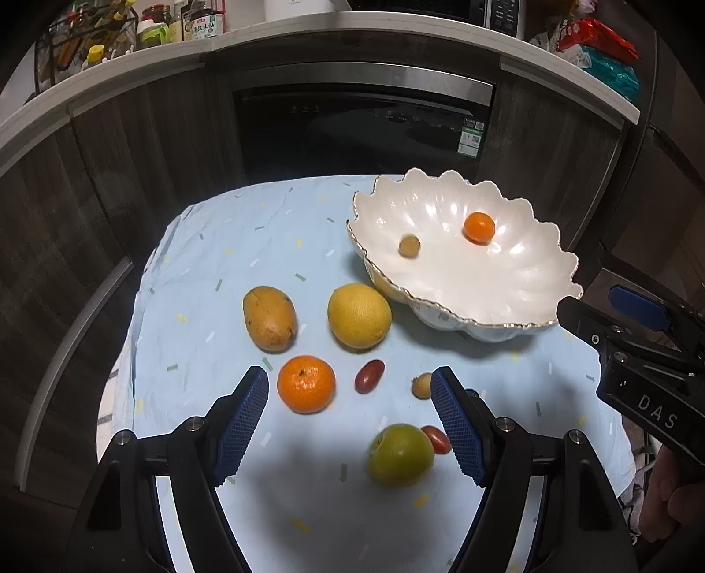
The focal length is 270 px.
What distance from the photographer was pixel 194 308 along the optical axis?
26.9 cm

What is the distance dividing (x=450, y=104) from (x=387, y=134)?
0.154m

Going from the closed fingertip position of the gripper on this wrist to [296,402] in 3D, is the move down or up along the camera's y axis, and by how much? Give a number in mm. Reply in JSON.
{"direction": "down", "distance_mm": 43}

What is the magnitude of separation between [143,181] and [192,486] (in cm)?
58.5

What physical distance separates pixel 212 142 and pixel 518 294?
2.396 feet

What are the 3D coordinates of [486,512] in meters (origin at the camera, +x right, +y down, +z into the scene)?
(0.031, 0.049, 0.042)

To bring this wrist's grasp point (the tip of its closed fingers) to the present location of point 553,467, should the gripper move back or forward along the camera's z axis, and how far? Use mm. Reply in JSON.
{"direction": "back", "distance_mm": 78}

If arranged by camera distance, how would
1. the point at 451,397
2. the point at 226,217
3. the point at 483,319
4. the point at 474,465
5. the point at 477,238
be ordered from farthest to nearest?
the point at 226,217 → the point at 477,238 → the point at 483,319 → the point at 451,397 → the point at 474,465

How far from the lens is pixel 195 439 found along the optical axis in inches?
2.52

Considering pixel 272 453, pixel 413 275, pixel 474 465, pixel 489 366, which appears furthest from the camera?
pixel 413 275

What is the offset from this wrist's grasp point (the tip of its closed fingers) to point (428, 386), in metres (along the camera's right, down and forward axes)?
(0.066, 0.037, 0.078)

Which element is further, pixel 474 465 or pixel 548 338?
pixel 548 338

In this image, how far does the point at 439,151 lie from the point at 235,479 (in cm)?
63.2

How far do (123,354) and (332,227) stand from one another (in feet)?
1.036

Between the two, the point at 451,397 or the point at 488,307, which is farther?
the point at 488,307

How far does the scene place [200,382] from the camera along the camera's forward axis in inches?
8.52

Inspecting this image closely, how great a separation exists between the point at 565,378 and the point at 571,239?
1.679 ft

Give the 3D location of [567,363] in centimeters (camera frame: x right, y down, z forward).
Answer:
(24.9, 7.3, 22.8)

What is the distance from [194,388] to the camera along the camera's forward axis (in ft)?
0.695

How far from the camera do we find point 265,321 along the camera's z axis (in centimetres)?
22.8

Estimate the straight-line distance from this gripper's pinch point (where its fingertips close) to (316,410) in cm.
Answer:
9.1

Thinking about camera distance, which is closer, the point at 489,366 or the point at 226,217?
the point at 489,366

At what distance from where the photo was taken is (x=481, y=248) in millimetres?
340

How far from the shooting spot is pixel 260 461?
17.8 cm

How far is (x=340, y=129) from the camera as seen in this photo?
1.697 feet

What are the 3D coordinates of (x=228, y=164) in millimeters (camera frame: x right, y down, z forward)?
(-332, -373, 628)

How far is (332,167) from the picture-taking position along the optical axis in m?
0.600
